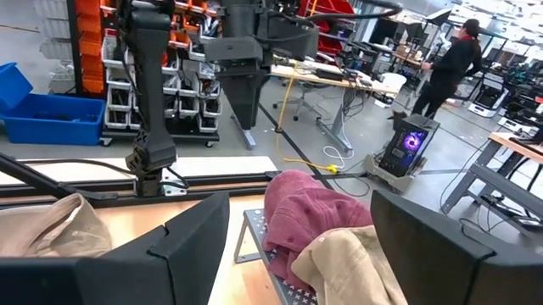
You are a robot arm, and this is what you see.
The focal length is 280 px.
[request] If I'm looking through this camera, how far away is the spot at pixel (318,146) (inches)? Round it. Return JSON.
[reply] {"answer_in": 121}
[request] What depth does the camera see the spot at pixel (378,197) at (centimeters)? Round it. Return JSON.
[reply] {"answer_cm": 10}
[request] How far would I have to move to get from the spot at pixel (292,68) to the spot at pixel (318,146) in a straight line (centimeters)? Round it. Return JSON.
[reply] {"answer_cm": 97}
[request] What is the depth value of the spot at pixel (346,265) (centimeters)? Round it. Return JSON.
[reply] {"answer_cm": 32}
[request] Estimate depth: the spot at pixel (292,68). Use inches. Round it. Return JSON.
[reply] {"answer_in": 98}
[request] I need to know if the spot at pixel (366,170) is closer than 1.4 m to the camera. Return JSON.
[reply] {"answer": false}
